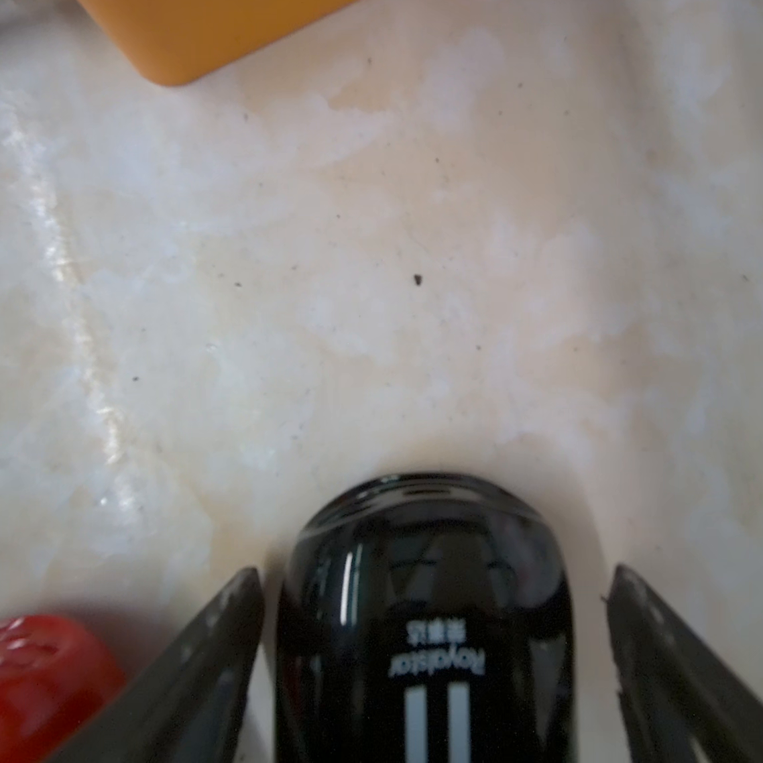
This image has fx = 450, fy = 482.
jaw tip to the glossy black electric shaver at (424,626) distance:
0.8 in
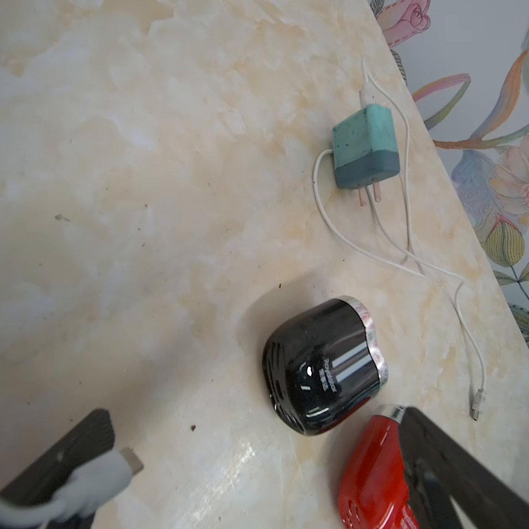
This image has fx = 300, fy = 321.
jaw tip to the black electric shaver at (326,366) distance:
2.4 in
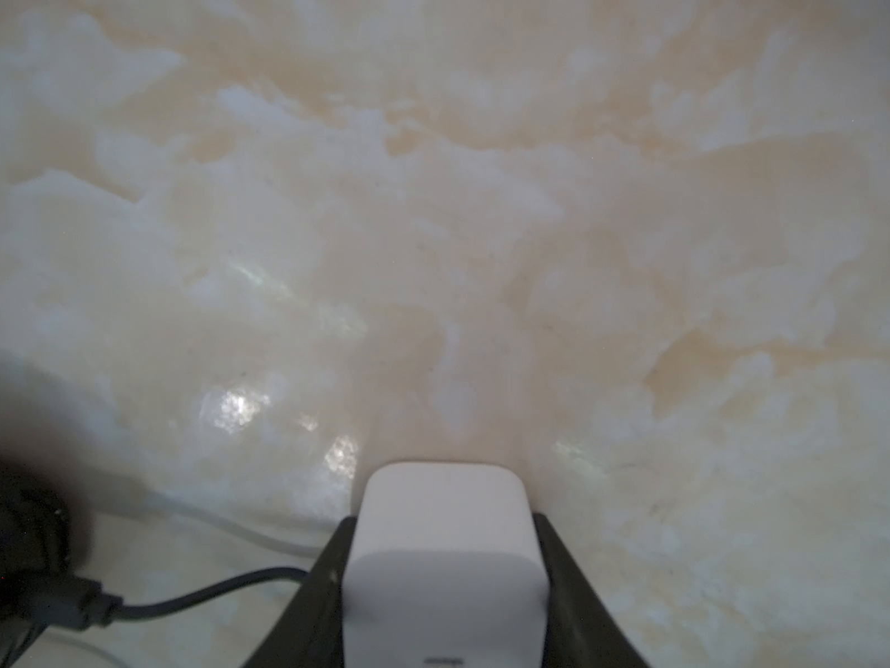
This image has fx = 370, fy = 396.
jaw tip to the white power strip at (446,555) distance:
1.1 in
